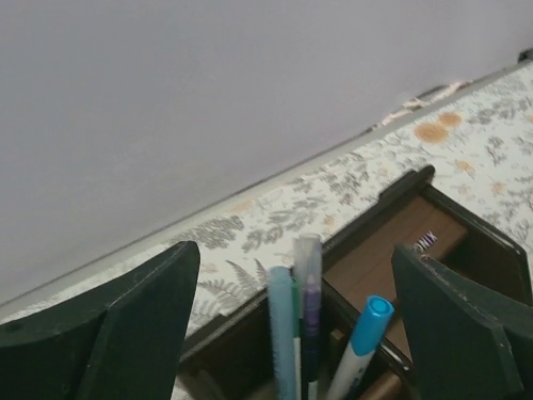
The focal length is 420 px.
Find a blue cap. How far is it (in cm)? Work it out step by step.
Location: (372, 324)
Edge pixels: (357, 320), (384, 333)
Span in the image = √((384 - 357)² + (333 - 320)²) = 30 px
Real span ≈ 1.4 cm
Distance from the camera = focal length · real span / span in the image = 420 · 1.4 / 30 = 19.6 cm
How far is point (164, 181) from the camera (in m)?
0.438
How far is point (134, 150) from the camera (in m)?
0.400
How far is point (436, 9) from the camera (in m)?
0.511
